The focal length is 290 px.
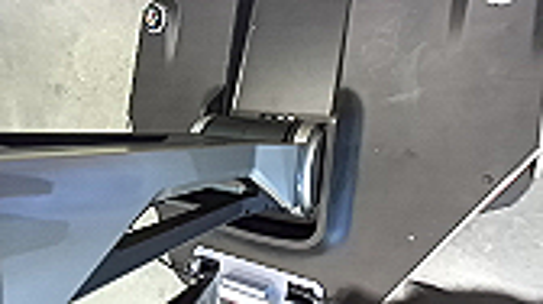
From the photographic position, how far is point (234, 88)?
0.515 m

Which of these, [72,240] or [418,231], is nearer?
[72,240]

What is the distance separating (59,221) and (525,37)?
0.449 m

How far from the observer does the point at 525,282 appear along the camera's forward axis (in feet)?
1.716

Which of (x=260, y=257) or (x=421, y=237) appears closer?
(x=421, y=237)

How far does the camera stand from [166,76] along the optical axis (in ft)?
1.798

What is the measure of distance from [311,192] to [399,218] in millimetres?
115

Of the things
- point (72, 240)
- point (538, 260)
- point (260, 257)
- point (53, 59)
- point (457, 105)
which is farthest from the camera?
point (53, 59)

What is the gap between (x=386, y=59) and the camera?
0.380 metres

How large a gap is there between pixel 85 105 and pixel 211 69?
75.1 cm

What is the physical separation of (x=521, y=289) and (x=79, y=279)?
0.708m

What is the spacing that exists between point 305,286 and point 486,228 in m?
0.404

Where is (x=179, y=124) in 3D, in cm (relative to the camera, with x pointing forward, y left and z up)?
(52.9, 16.6, 5.0)

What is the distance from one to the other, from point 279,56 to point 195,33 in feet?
0.530

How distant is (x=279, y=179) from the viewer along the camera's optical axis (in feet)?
1.011

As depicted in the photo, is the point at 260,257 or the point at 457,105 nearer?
the point at 457,105

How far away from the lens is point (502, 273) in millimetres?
524

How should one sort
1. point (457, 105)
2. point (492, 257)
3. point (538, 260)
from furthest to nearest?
point (492, 257)
point (538, 260)
point (457, 105)

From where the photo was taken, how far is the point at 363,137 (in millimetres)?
381

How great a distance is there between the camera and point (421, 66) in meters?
0.365

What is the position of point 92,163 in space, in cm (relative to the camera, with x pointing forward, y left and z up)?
(13.2, 8.1, -0.5)

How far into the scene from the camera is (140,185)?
0.156 metres

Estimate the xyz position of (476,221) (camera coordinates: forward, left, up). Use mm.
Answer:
(576, -407, -138)
